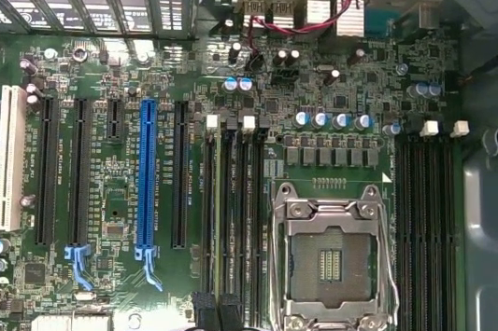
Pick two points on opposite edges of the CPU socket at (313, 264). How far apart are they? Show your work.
Actual size ≈ 7.8 cm
Edges: (269, 263), (391, 267)
Apparent size = √((391 − 269)² + (267 − 263)²) = 122 px
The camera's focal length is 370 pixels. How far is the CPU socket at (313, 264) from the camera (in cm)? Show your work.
Distance from the camera = focal length × actual size / apparent size = 370 × 7.8 / 122 = 23.7 cm
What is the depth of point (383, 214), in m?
0.235
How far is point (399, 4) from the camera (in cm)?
22.4
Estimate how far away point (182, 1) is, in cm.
19.1
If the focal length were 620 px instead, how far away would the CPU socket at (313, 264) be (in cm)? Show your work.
Distance from the camera = focal length × actual size / apparent size = 620 × 7.8 / 122 = 39.6 cm
